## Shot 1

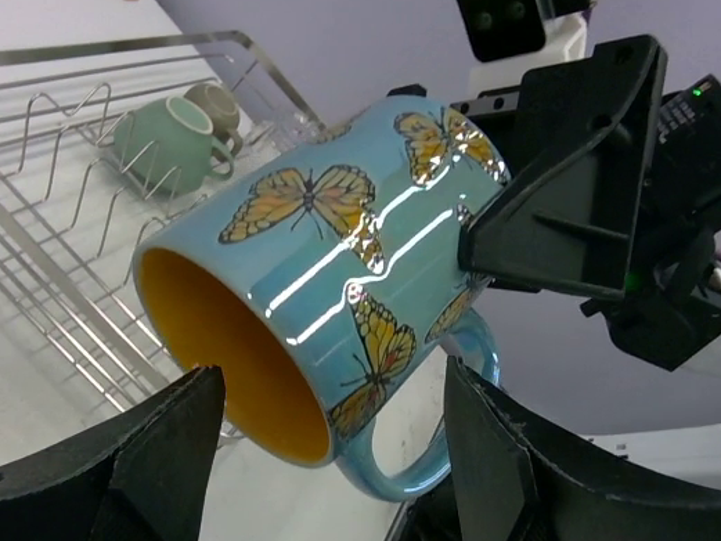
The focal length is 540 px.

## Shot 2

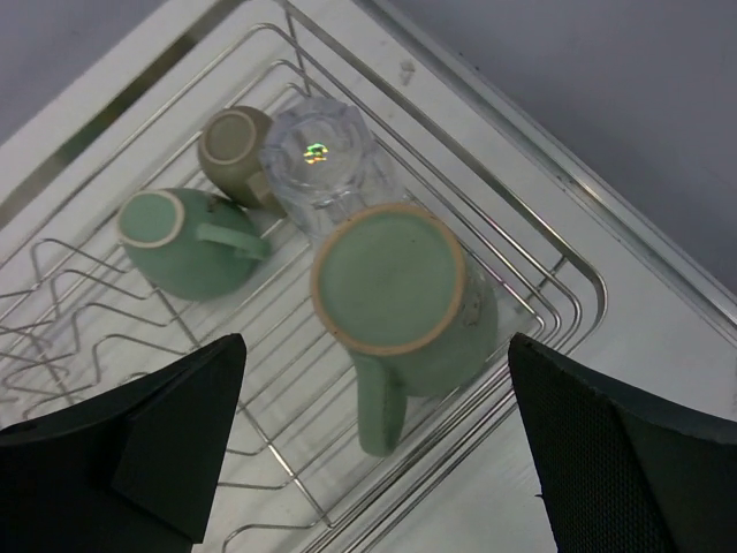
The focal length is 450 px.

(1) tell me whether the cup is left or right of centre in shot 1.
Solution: Left
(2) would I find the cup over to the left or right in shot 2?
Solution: Left
